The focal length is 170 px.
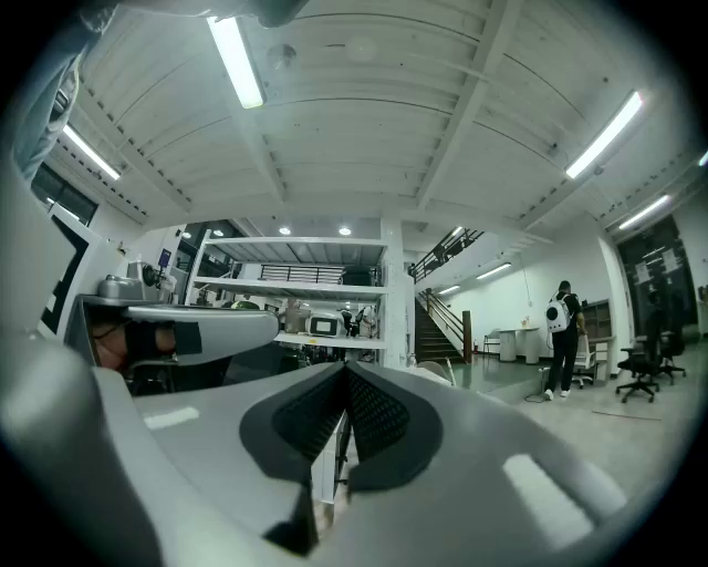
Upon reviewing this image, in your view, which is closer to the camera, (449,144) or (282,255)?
(449,144)

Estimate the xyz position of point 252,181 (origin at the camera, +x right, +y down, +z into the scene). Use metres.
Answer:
(-1.335, -1.374, 1.910)

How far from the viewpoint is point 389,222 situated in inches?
77.67

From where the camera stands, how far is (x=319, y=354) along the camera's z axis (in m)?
2.29

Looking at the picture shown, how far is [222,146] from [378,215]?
2.13 m

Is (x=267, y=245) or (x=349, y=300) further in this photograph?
(x=349, y=300)

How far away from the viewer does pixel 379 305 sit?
66.87 inches

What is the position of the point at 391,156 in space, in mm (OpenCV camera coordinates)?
(446, -1356, 1552)

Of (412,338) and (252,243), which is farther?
(412,338)

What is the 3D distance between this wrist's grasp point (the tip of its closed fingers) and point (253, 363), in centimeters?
114.0

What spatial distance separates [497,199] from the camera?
1801 mm

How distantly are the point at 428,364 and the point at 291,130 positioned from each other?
9.108ft

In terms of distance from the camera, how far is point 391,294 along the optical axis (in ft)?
4.16

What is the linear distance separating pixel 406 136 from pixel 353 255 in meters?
1.33

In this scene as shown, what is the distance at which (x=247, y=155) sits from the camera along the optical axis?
1.51m

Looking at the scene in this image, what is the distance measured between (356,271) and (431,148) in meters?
1.53

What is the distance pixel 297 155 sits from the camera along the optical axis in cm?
157.8

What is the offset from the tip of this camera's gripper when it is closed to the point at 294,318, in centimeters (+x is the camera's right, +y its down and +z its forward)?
(-51.1, 29.7, 139.9)

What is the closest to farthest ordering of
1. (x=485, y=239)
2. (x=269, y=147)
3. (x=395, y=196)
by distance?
(x=269, y=147) < (x=395, y=196) < (x=485, y=239)

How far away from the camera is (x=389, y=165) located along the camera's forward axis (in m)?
1.67

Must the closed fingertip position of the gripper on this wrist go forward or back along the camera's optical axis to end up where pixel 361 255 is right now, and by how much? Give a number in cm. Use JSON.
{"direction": "forward", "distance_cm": 159.6}

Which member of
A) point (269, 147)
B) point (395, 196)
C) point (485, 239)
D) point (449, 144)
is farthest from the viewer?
point (485, 239)

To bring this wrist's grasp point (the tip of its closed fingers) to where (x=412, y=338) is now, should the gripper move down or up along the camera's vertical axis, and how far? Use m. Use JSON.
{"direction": "down", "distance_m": 1.170}

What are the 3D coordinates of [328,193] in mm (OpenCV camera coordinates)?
(-307, -1222, 2161)

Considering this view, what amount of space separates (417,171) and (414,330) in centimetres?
298.0

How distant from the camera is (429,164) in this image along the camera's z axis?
5.135ft

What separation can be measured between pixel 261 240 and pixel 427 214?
6.673 ft
